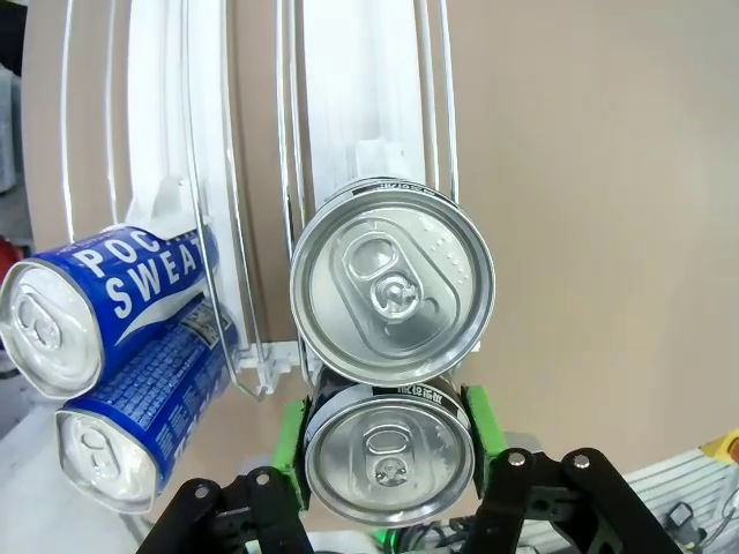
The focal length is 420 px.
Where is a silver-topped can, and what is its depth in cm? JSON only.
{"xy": [392, 459], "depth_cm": 12.3}
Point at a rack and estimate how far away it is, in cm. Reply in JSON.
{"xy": [346, 104], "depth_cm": 22.0}
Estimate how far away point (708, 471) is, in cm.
52.2
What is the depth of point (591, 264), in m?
0.260
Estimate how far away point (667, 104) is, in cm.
22.9
